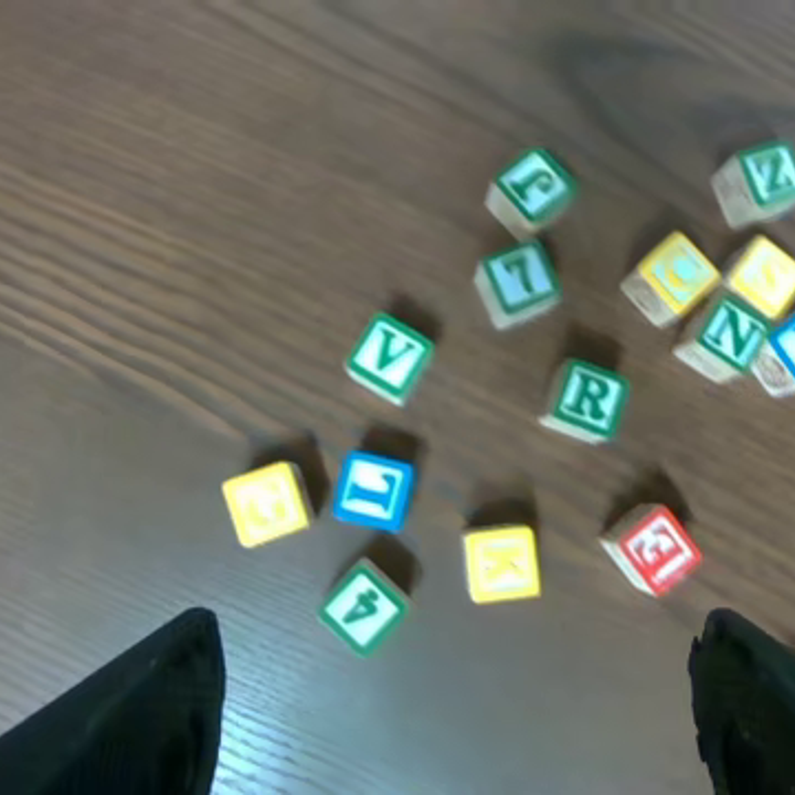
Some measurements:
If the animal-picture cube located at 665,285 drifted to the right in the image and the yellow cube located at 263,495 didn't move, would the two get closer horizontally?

No

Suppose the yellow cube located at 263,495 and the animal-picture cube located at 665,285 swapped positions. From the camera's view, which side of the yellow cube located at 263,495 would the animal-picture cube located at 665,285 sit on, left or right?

Left

